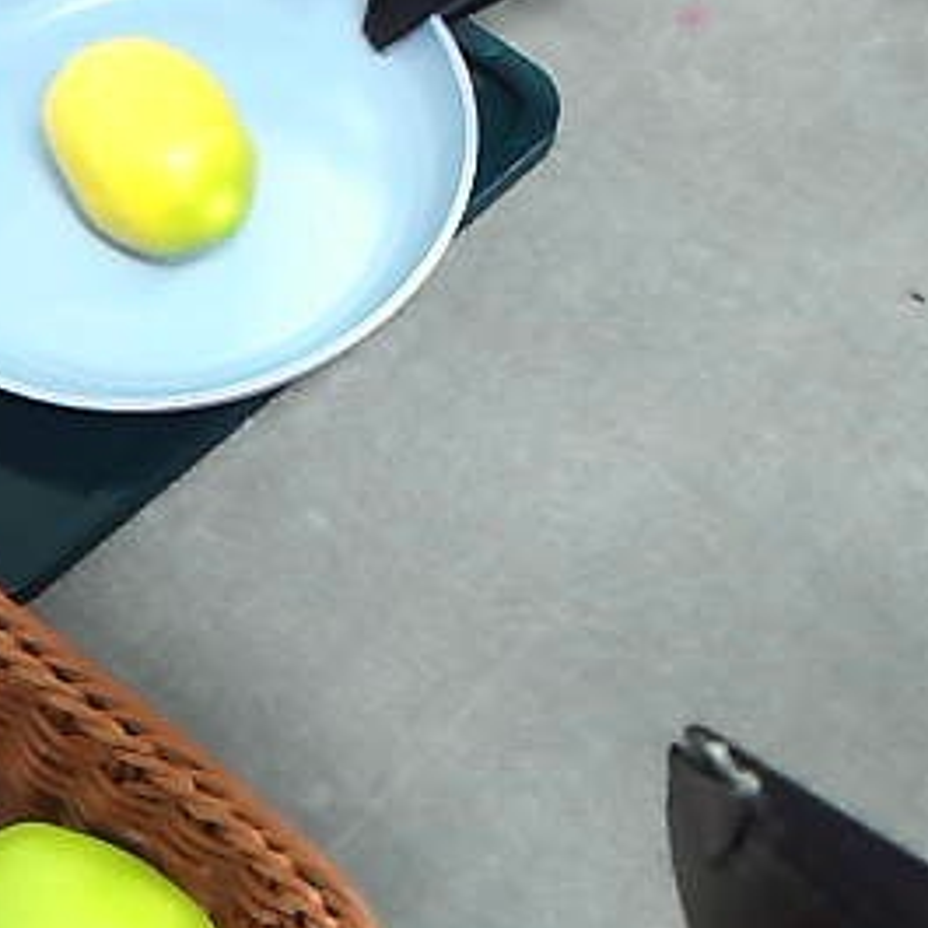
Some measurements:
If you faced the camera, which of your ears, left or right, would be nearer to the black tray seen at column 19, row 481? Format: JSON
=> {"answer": "right"}
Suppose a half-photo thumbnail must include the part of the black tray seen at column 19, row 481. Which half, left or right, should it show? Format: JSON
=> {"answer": "left"}
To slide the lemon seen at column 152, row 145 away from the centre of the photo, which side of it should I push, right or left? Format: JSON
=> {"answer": "right"}
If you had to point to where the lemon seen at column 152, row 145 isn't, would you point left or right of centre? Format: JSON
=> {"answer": "right"}
